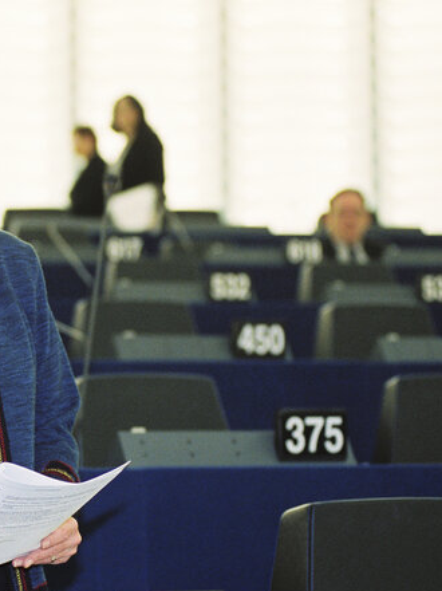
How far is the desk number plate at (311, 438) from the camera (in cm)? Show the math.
Endpoints: (274, 435), (348, 435)
True span: about 17.8 cm
Apparent span = 348 - 274 = 74 px
Focal length: about 2490 px
Depth = focal length * true span / apparent span = 2490 * 17.8 / 74 = 598.9 cm
